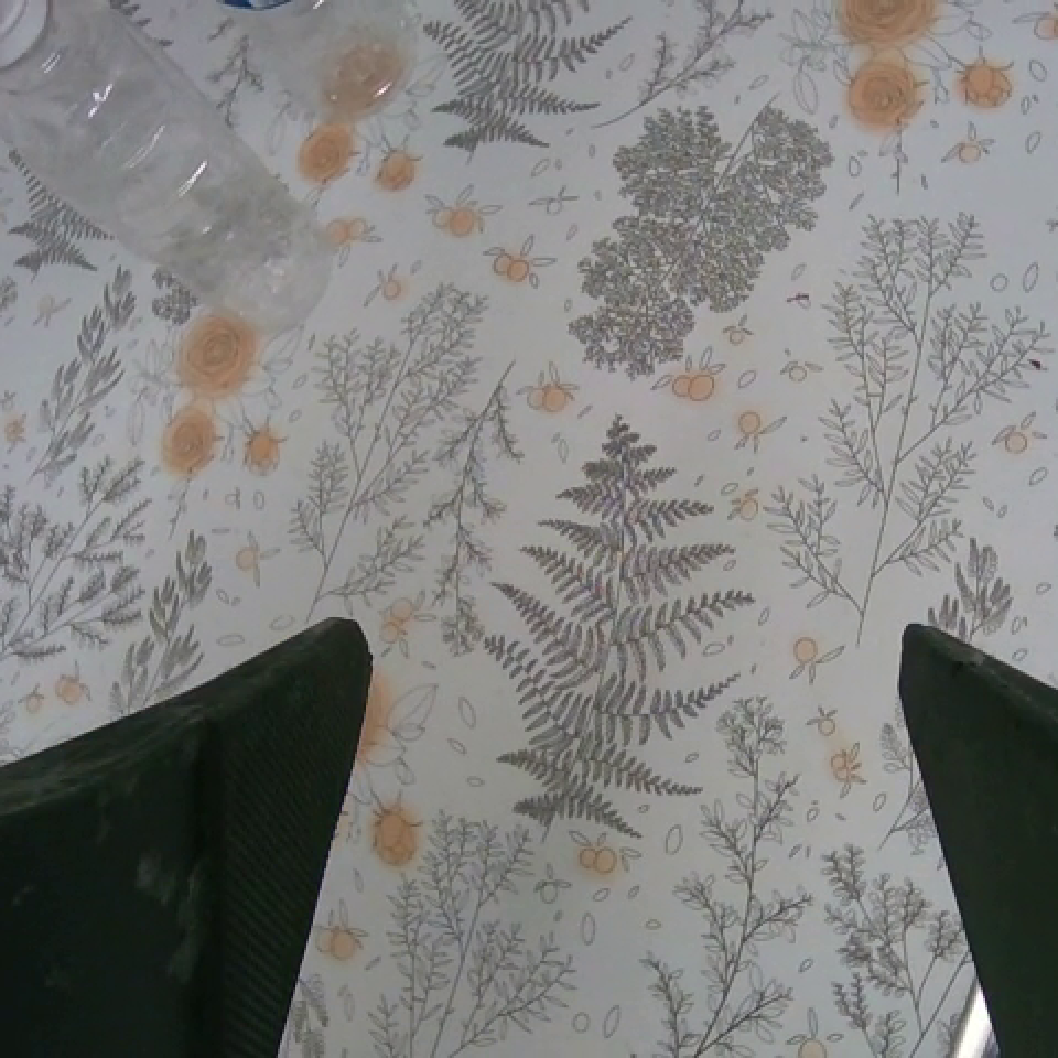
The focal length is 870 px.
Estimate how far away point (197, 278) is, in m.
0.350
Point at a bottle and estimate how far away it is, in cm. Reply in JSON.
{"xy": [89, 100], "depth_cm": 27.0}
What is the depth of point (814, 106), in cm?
35.3
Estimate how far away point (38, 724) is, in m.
0.377
